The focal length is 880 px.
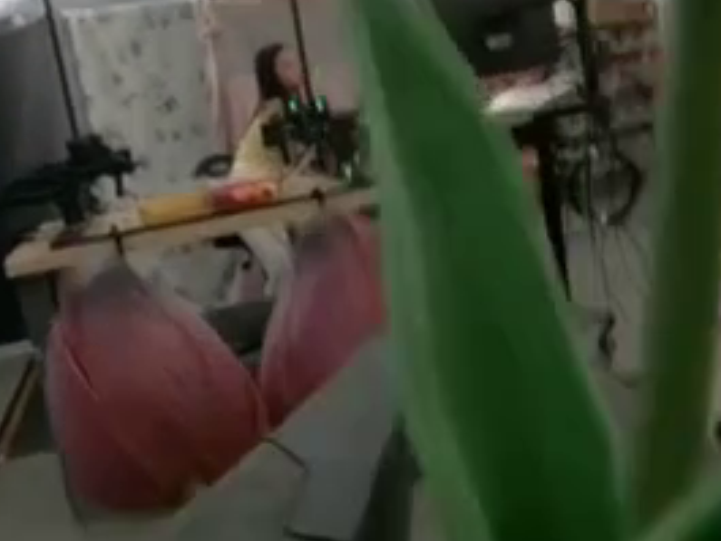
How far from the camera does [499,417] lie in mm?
81

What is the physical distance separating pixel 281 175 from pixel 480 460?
2.954 metres

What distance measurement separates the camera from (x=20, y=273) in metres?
2.496

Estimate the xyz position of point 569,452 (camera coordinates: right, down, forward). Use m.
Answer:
(0.018, 0.015, 0.075)

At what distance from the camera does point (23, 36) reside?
14.619 feet

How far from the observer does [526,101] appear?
3.128 m

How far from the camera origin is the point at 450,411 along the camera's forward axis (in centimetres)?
8.1

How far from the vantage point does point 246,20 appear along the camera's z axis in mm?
4351

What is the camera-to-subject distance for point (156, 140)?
4.591 meters

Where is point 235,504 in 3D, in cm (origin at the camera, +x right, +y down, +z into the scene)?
(-0.9, 1.7, 6.6)

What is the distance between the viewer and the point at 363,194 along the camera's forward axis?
108.98 inches

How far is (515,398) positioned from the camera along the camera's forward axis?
8.0 cm

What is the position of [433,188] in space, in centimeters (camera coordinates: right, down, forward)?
(0.7, -0.8, 8.2)
